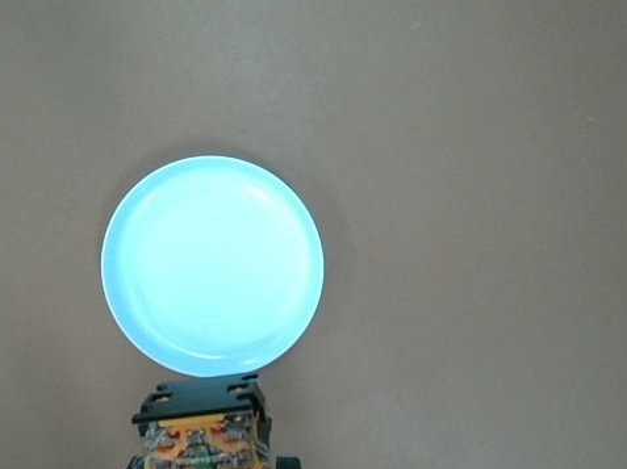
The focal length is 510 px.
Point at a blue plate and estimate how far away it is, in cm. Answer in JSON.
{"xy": [213, 258], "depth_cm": 44.0}
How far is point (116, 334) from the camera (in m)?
0.456
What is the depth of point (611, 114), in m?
0.417
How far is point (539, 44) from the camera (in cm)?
40.7
